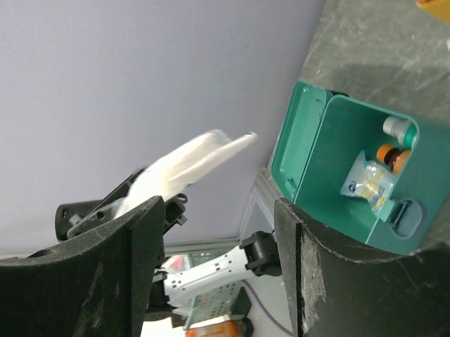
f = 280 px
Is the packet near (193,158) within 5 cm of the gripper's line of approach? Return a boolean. True
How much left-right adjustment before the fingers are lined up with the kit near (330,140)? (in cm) 16.7 cm right
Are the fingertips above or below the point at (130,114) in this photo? Below
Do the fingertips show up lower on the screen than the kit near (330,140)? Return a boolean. True
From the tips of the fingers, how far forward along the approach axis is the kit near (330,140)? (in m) Approx. 0.238 m
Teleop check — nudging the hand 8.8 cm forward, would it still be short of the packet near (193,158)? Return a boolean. False
